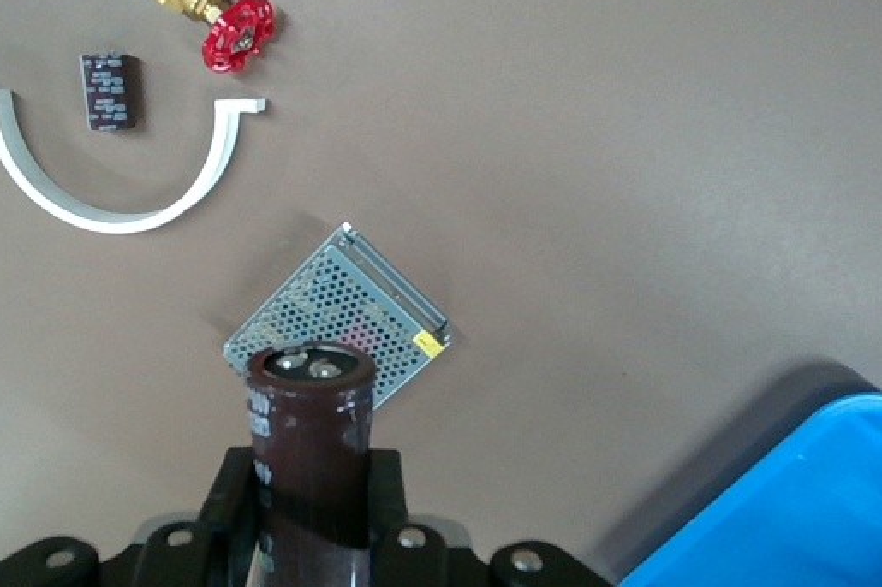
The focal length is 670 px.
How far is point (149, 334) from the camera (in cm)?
48.5
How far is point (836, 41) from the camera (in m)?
0.38
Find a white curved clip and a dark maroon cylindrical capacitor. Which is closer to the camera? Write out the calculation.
White curved clip: at (48, 195), depth ≈ 44.2 cm
Dark maroon cylindrical capacitor: at (310, 392), depth ≈ 13.8 cm
Compare the depths: 13.8 < 44.2
Closer: dark maroon cylindrical capacitor
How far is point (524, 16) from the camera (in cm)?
39.4
